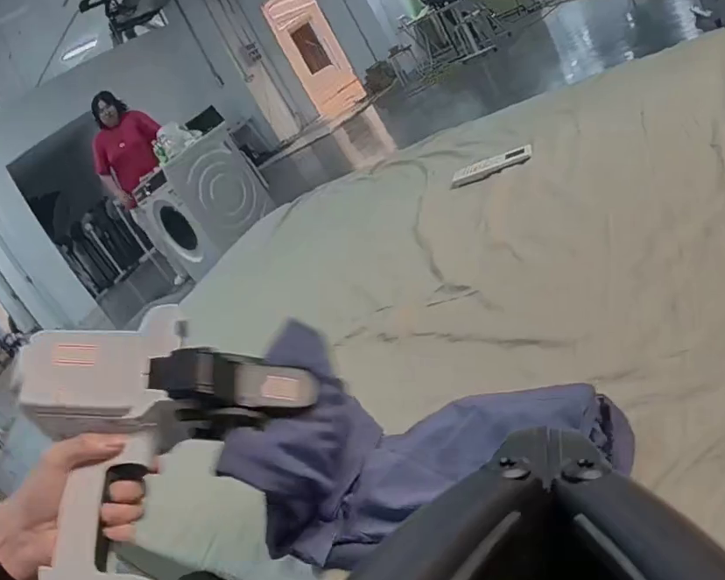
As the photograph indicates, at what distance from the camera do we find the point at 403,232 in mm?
872

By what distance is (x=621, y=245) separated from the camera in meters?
0.483

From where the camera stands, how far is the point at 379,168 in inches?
53.25

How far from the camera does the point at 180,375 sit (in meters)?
0.344

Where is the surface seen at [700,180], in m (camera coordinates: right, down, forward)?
(0.384, -0.123, 0.471)

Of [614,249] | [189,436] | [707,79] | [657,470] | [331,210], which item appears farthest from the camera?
[331,210]

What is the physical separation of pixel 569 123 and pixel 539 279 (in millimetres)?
471

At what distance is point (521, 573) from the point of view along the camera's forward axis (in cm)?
7.9

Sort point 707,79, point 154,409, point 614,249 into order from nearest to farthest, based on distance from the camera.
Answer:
1. point 154,409
2. point 614,249
3. point 707,79

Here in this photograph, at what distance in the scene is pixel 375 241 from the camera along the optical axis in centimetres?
92.4

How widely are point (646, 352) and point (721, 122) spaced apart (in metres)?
0.422

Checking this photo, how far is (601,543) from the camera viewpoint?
0.067 m

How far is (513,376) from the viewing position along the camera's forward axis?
0.442 meters

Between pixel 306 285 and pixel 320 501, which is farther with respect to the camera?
pixel 306 285

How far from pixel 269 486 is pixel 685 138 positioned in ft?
2.130

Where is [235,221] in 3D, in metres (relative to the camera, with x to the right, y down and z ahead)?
(-0.825, -0.411, 3.189)

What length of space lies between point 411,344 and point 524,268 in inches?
6.30

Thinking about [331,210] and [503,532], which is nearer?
[503,532]

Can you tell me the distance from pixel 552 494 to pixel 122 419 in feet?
1.057

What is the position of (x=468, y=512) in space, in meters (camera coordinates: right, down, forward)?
(0.015, 0.038, 0.078)

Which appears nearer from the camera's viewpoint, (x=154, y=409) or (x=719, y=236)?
(x=154, y=409)

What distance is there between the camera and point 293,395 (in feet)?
1.236

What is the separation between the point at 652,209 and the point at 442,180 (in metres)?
0.532
